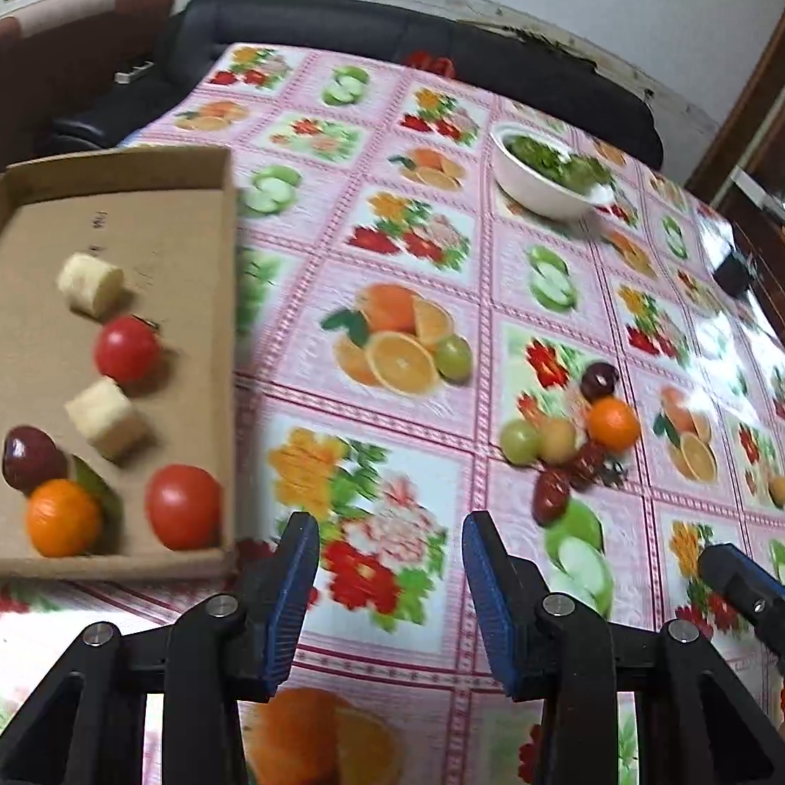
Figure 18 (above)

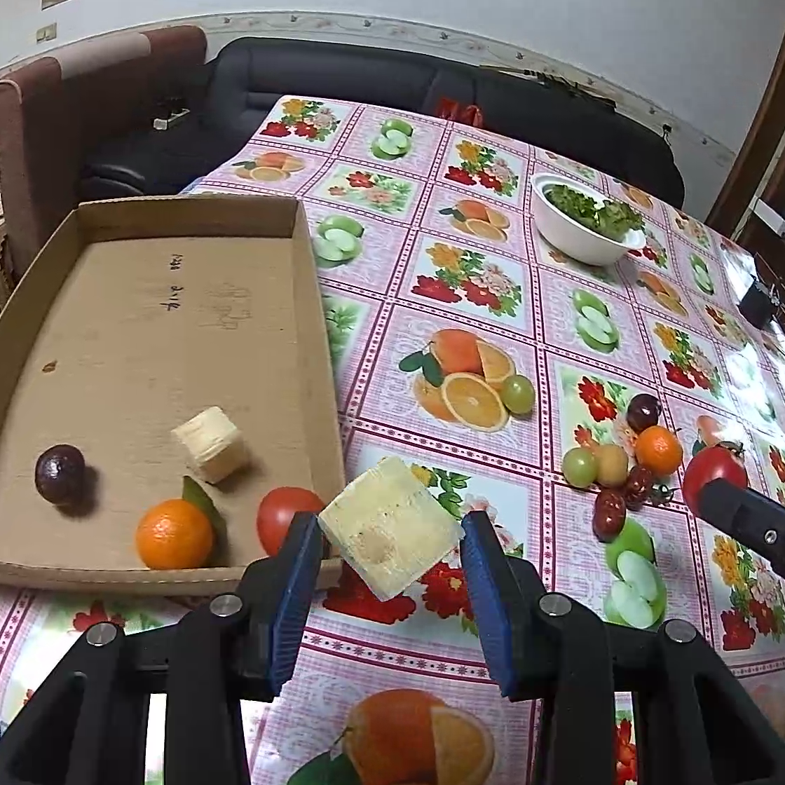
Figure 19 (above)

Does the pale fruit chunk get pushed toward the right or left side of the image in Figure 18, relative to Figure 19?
left

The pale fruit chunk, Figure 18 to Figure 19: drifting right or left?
right

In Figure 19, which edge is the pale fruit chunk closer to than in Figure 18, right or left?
right

